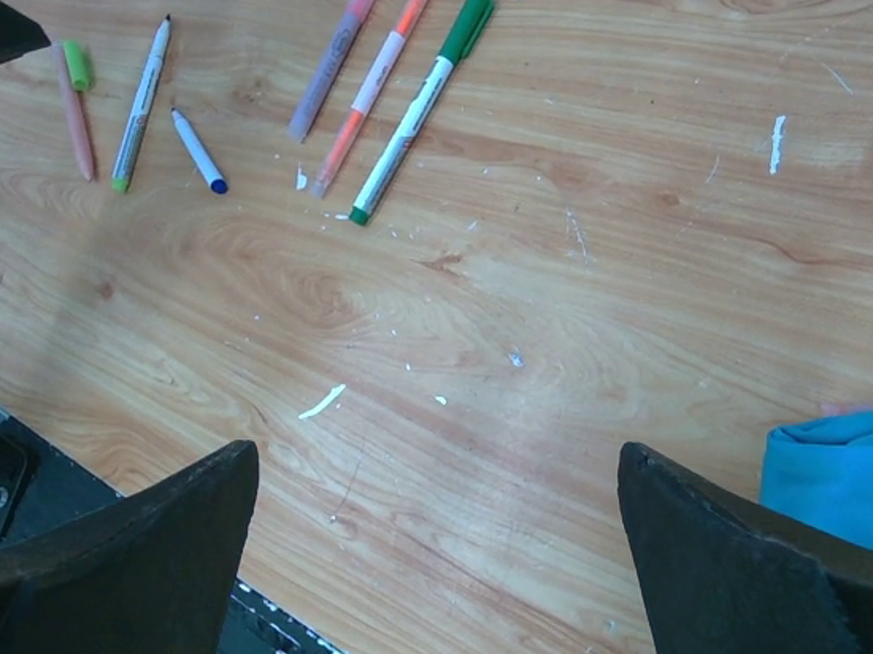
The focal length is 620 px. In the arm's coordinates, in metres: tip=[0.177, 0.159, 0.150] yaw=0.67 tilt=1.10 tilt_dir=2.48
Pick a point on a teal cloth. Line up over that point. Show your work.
Teal cloth: pixel (867, 481)
Going straight down, the gripper lands at: (558, 469)
Offset right in the picture ≈ 0.111 m
Offset up in the picture ≈ -0.006 m
Picture right, in the arm's axes = (cos(yaw), sin(yaw)) = (cos(0.67), sin(0.67)) = (0.784, 0.621)
Picture up, in the arm's axes = (-sin(yaw), cos(yaw)) = (-0.621, 0.784)
Move = offset right × picture right + offset up × picture up = 0.111 × (0.784, 0.621) + (-0.006) × (-0.621, 0.784) = (0.091, 0.064) m
Goal = tip + move = (0.177, 0.159) + (0.091, 0.064) = (0.268, 0.223) m
Distance to move = √(0.091² + 0.064²) = 0.111 m
Lined up already (within 0.02 m)? 0.111 ≥ 0.02, so no
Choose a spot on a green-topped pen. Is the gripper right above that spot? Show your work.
Green-topped pen: pixel (415, 111)
Going straight down, the gripper lands at: (558, 469)
Offset right in the picture ≈ -0.070 m
Offset up in the picture ≈ 0.191 m
Picture right, in the arm's axes = (cos(yaw), sin(yaw)) = (cos(0.67), sin(0.67)) = (0.784, 0.621)
Picture up, in the arm's axes = (-sin(yaw), cos(yaw)) = (-0.621, 0.784)
Move = offset right × picture right + offset up × picture up = -0.070 × (0.784, 0.621) + 0.191 × (-0.621, 0.784) = (-0.173, 0.106) m
Goal = tip + move = (0.177, 0.159) + (-0.173, 0.106) = (0.004, 0.265) m
Distance to move = √((-0.173)² + 0.106²) = 0.203 m
Lined up (within 0.02 m)? 0.203 ≥ 0.02, so no
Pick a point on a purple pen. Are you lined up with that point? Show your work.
Purple pen: pixel (330, 69)
Going straight down, the gripper lands at: (558, 469)
Offset right in the picture ≈ -0.127 m
Offset up in the picture ≈ 0.234 m
Picture right, in the arm's axes = (cos(yaw), sin(yaw)) = (cos(0.67), sin(0.67)) = (0.784, 0.621)
Picture up, in the arm's axes = (-sin(yaw), cos(yaw)) = (-0.621, 0.784)
Move = offset right × picture right + offset up × picture up = -0.127 × (0.784, 0.621) + 0.234 × (-0.621, 0.784) = (-0.245, 0.105) m
Goal = tip + move = (0.177, 0.159) + (-0.245, 0.105) = (-0.068, 0.264) m
Distance to move = √((-0.245)² + 0.105²) = 0.267 m
Lined up (within 0.02 m)? 0.267 ≥ 0.02, so no
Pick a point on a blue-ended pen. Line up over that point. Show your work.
Blue-ended pen: pixel (197, 153)
Going straight down, the gripper lands at: (558, 469)
Offset right in the picture ≈ -0.231 m
Offset up in the picture ≈ 0.206 m
Picture right, in the arm's axes = (cos(yaw), sin(yaw)) = (cos(0.67), sin(0.67)) = (0.784, 0.621)
Picture up, in the arm's axes = (-sin(yaw), cos(yaw)) = (-0.621, 0.784)
Move = offset right × picture right + offset up × picture up = -0.231 × (0.784, 0.621) + 0.206 × (-0.621, 0.784) = (-0.309, 0.018) m
Goal = tip + move = (0.177, 0.159) + (-0.309, 0.018) = (-0.132, 0.177) m
Distance to move = √((-0.309)² + 0.018²) = 0.310 m
Lined up already (within 0.02 m)? 0.310 ≥ 0.02, so no
